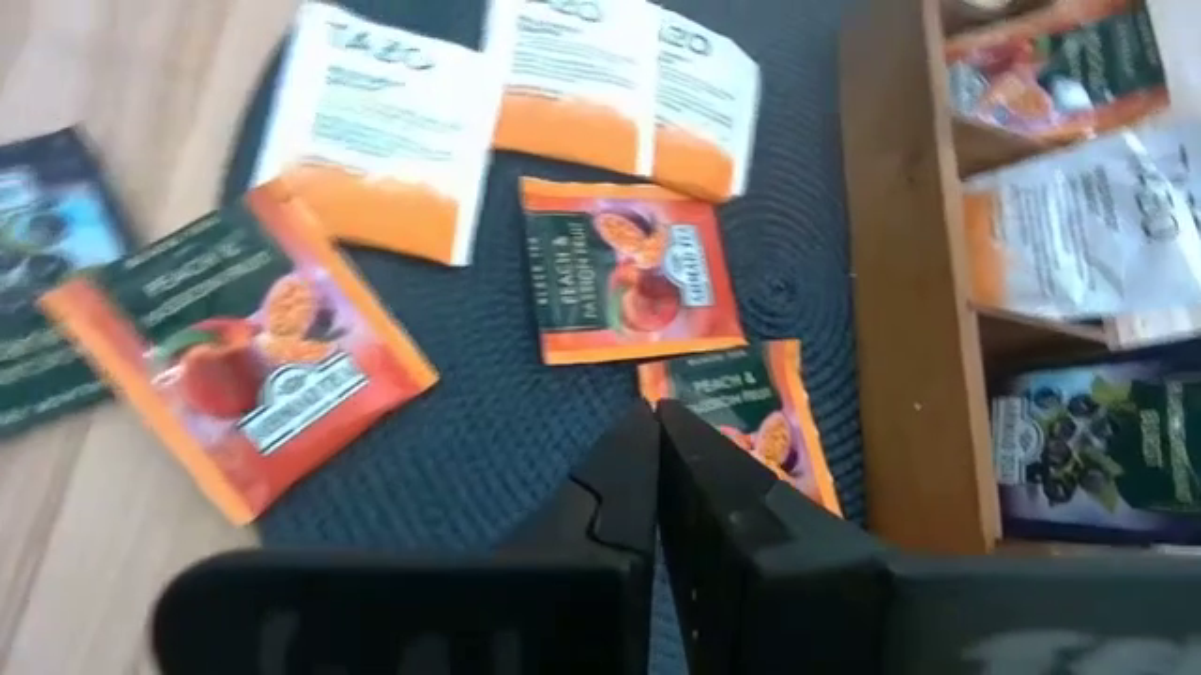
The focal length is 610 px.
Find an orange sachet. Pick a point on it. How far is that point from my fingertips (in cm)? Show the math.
Where the fingertips would meet: at (656, 437), depth ≈ 10.9 cm
Orange sachet: at (231, 327), depth ≈ 16.5 cm
Forward = object depth − fingertip depth = 16.5 − 10.9 = 5.6 cm
Right of the fingertips ≈ -11.0 cm
Down from the fingertips ≈ -2.0 cm
Distance = √(forward² + right² + down²) = √(5.6² + (-11.0)² + (-2.0)²) = 12.5 cm
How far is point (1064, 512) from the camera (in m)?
0.203
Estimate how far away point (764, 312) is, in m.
0.232
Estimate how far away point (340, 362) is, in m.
0.173
